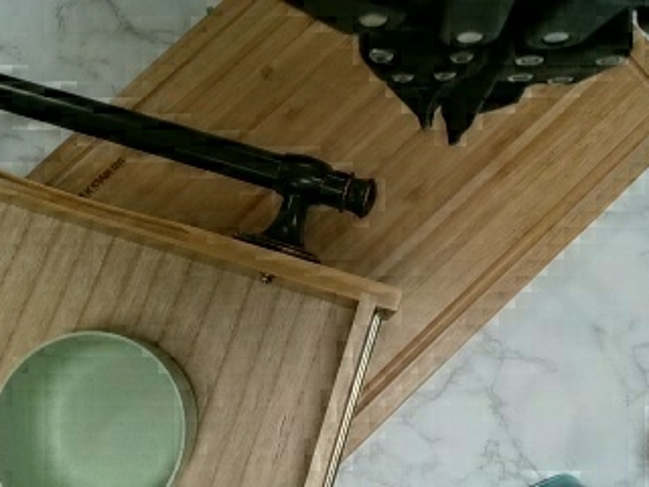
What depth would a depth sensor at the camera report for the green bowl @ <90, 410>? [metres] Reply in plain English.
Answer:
The green bowl @ <90, 410> sits about 0.405 m away.
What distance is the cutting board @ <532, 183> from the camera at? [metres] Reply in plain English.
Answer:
About 0.431 m.
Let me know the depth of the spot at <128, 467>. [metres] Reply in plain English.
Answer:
Around 0.398 m.
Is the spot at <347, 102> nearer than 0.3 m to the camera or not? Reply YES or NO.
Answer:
NO.
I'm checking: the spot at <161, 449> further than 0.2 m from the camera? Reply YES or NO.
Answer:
YES.
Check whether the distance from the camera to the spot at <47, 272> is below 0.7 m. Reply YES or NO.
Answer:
YES.
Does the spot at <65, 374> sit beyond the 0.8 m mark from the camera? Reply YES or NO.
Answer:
NO.
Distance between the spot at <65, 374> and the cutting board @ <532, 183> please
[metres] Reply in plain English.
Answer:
That's roughly 0.334 m.
